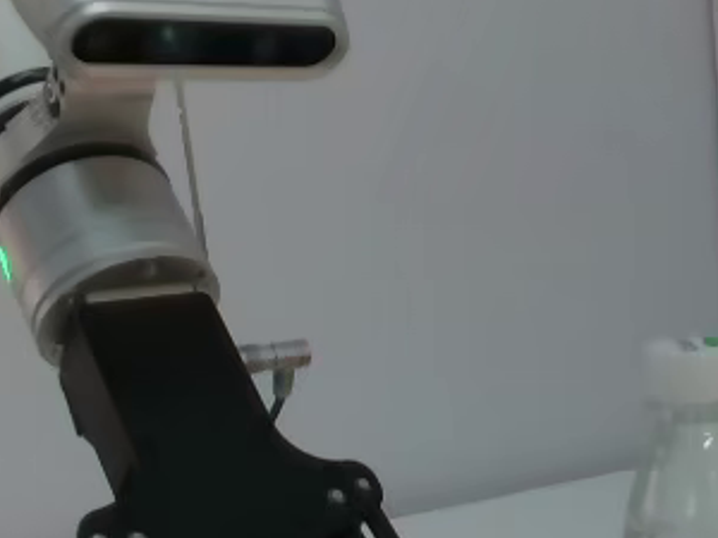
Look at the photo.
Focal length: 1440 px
Please identify which of the spot at (247, 402) and the spot at (364, 371) is nearest the camera.
=> spot at (247, 402)
Depth-wise, which is further back, the spot at (84, 297) or the spot at (171, 163)?
=> spot at (171, 163)
Camera distance of the spot at (690, 3)? (in metres) Roughly is fine. Digits only.
=> 0.98
